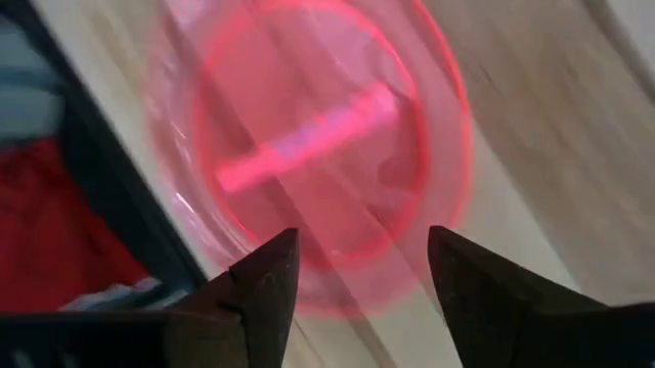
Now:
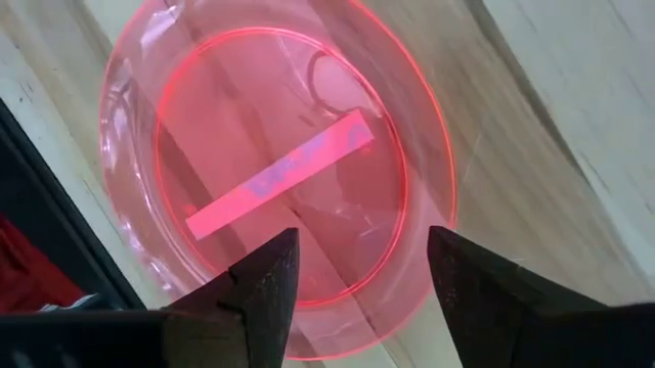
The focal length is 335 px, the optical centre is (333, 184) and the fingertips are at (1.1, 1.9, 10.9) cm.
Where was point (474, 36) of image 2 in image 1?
[580, 27]
